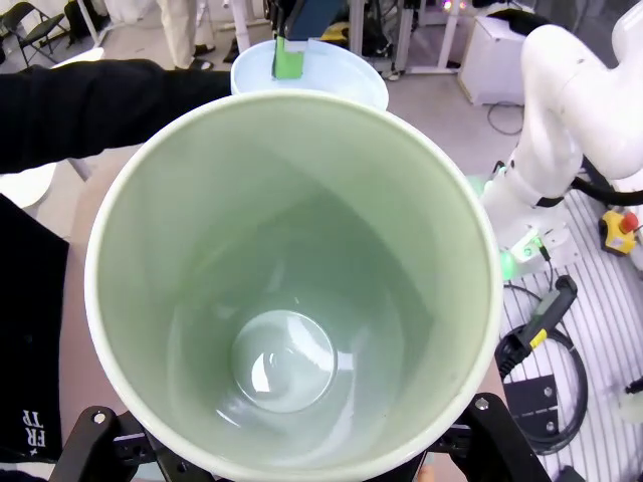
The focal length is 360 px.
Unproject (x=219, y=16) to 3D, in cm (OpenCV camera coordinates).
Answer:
(-80.0, -197.0, 258.7)

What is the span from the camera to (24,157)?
0.316m

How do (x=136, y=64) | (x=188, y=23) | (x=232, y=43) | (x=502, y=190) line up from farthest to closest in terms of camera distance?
(x=232, y=43), (x=188, y=23), (x=502, y=190), (x=136, y=64)

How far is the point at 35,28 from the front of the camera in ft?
6.411

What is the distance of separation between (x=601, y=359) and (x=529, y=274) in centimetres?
23.9

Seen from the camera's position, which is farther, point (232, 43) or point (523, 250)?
point (232, 43)

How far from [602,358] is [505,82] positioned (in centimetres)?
182.8

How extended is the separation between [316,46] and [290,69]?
0.028m

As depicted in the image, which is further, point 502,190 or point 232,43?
point 232,43

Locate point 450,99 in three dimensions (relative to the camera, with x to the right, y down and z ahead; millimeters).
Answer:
(829, -904, 1982)

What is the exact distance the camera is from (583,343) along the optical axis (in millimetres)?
552

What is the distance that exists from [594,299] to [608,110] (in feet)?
1.504

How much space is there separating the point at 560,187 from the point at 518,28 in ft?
5.543

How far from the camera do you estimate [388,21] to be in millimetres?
1755

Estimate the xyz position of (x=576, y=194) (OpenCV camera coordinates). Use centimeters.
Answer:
(63.0, -13.1, 71.1)

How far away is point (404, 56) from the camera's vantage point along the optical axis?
1887mm

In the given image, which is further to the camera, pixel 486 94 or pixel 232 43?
pixel 232 43

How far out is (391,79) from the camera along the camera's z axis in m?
2.023

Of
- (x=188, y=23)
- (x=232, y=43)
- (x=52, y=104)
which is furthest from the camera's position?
(x=232, y=43)

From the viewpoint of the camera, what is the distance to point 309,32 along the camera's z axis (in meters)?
0.221

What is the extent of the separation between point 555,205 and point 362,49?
5.680 feet

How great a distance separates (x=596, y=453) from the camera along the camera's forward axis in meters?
0.447

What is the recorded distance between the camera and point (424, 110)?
1.923m
